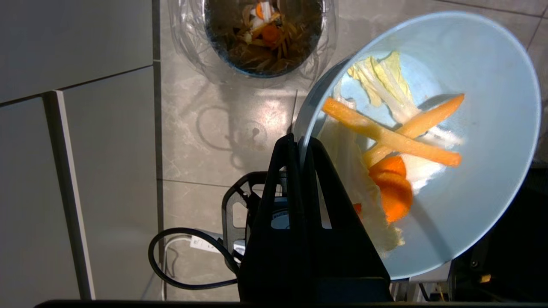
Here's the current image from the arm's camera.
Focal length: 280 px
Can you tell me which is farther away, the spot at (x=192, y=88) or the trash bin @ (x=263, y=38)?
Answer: The spot at (x=192, y=88)
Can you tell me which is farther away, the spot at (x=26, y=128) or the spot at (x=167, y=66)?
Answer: The spot at (x=167, y=66)
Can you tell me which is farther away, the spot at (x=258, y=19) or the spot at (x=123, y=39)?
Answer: The spot at (x=258, y=19)
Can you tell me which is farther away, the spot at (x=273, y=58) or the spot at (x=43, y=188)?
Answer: The spot at (x=273, y=58)
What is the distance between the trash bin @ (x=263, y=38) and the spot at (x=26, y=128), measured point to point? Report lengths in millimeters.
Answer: Approximately 468 mm
